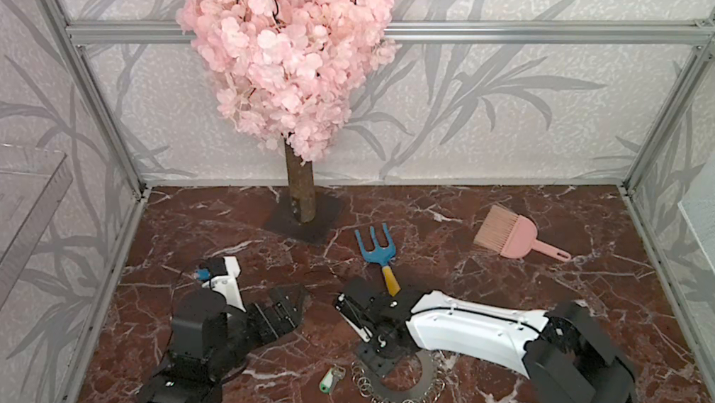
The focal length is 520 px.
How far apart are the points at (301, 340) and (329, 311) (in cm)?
7.8
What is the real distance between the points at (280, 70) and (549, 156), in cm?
78.7
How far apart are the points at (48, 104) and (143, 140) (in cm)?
23.7
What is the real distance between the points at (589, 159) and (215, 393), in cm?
100.1
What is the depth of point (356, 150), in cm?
120.8
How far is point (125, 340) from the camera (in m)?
0.97
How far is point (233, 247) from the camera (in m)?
1.11
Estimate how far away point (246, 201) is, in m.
1.21
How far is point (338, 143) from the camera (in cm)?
118.0
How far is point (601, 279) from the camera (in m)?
1.06
